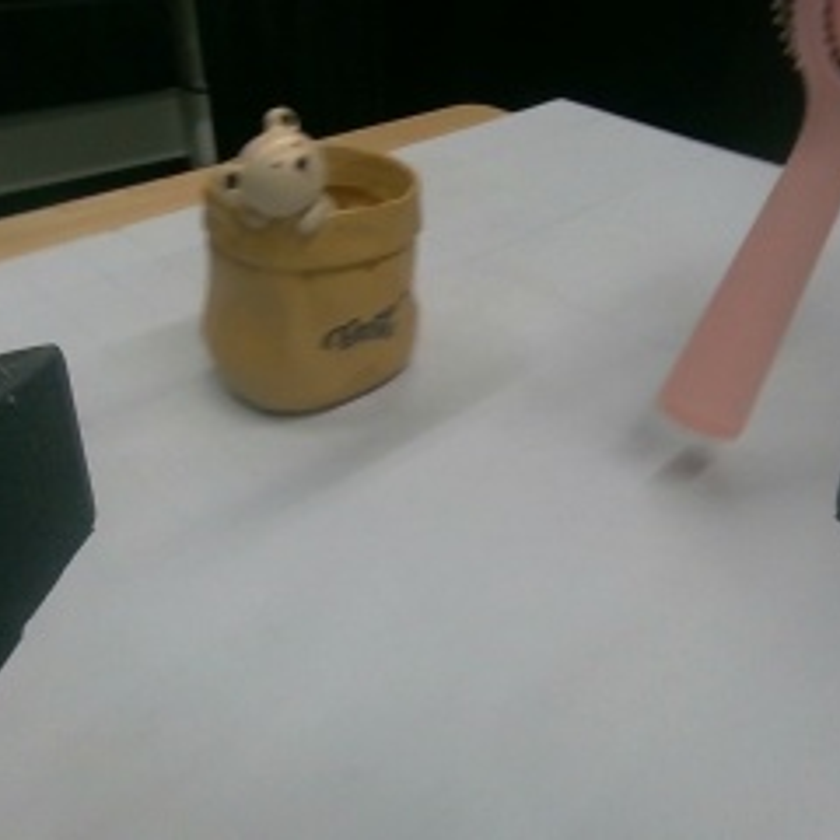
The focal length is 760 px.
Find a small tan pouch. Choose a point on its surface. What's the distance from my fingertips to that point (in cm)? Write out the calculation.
Where the fingertips would meet: pixel (462, 388), depth: about 10.8 cm
Small tan pouch: pixel (313, 306), depth: about 26.0 cm
Forward = object depth - fingertip depth = 26.0 - 10.8 = 15.2 cm
Right of the fingertips: about -4.4 cm
Down from the fingertips: about -3.5 cm
Straight-line distance = sqrt(forward^2 + right^2 + down^2) = sqrt(15.2^2 + (-4.4)^2 + (-3.5)^2) = 16.2 cm
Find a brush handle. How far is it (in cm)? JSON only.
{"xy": [761, 264], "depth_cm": 22.9}
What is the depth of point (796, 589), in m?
0.23
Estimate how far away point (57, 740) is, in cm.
18.2
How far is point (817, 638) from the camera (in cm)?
21.8
